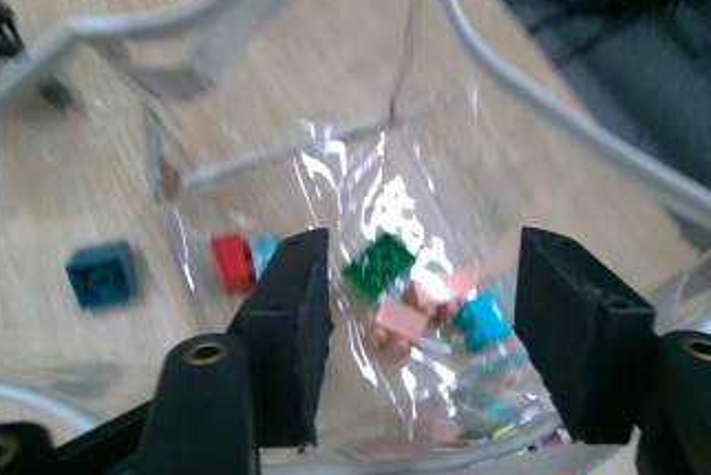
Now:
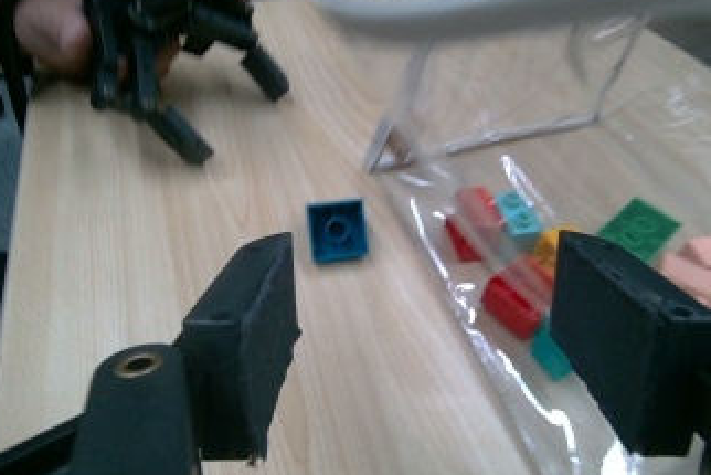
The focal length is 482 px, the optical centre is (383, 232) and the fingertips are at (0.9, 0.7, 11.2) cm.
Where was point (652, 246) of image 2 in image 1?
[383, 284]
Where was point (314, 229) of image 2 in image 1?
[78, 283]
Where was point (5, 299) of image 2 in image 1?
out of view
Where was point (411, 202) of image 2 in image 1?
[183, 237]
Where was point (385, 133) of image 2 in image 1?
[154, 163]
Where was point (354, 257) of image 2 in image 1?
[123, 300]
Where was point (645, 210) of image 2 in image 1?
[391, 242]
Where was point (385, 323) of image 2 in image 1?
[149, 362]
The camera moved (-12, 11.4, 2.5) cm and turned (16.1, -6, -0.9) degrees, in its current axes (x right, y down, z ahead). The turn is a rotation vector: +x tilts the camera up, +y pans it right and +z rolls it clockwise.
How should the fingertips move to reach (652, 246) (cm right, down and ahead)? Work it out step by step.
In image 1: (383, 284)
Lens distortion: small
Corrected for the turn = (383, 284) rotated by (-16.1, 6, 0.9) degrees = (434, 431)
Shift in x = 434 - 652 = -218 px
Pixels from centre = 434 - 383 = 51 px
Depth = (focal length × move right - pixels from centre × move ahead) / shift = (482 × (-12) - 51 × 2.5) / (-218) = (-5784 - 127.5) / (-218) = -5911.5 / (-218) = 27.1 cm
Right of the camera = (x - centre x) × depth / focal length = (652 - 383) × 27.1 / 482 = 15.1 cm
Down from the camera = (y - centre y) × depth / focal length = (246 - 232) × 27.1 / 482 = 0.8 cm
From the fingertips = (right, down, depth) - fingertips = (15.1, 0.8, 27.1) - (0.9, 0.7, 11.2) = (14.2, 0.1, 15.9) cm
Between the fingers? no
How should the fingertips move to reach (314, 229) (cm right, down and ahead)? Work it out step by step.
In image 1: (78, 283)
Lens distortion: small
Corrected for the turn = (78, 283) rotated by (-16.1, 6, 0.9) degrees = (125, 416)
Shift in x = 125 - 314 = -189 px
Pixels from centre = 125 - 383 = -258 px
Depth = (focal length × move right - pixels from centre × move ahead) / shift = (482 × (-12) - (-258) × 2.5) / (-189) = (-5784 - (-645)) / (-189) = -5139 / (-189) = 27.2 cm
Right of the camera = (x - centre x) × depth / focal length = (314 - 383) × 27.2 / 482 = -3.9 cm
Down from the camera = (y - centre y) × depth / focal length = (229 - 232) × 27.2 / 482 = -0.2 cm
From the fingertips = (right, down, depth) - fingertips = (-3.9, -0.2, 27.2) - (0.9, 0.7, 11.2) = (-4.8, -0.9, 16.0) cm
Between the fingers? no
